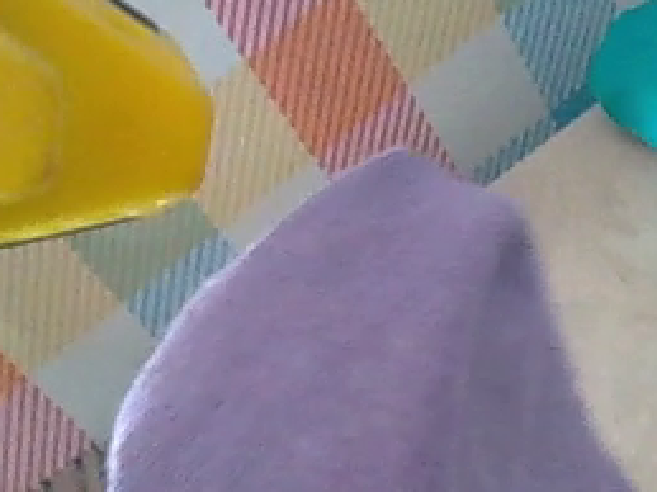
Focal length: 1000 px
(1) Camera distance of the spot at 290,24?
Options: 46.7 centimeters | 20.3 centimeters | 70.7 centimeters | 30.8 centimeters
Solution: 70.7 centimeters
(2) Could you work out the distance between the spot at 148,424 and the spot at 138,330?
Options: 313.0 centimeters | 145.4 centimeters | 67.6 centimeters
Solution: 67.6 centimeters
(3) Would you say the spot at 8,452 lies more than 100 centimeters from where the camera is?
Options: No | Yes
Solution: No
(4) Looking at this photo, what's the depth of the spot at 358,97?
Options: 73.8 centimeters | 153.8 centimeters | 35.4 centimeters
Solution: 73.8 centimeters
(5) Depth-wise, which is further back, the spot at 635,229 or the spot at 148,424?
Options: the spot at 635,229 | the spot at 148,424
Solution: the spot at 635,229
(6) Give the range difference of the spot at 138,330 relative to the spot at 435,308.
Options: 8.4 centimeters | 66.0 centimeters | 16.7 centimeters | 33.2 centimeters
Solution: 66.0 centimeters
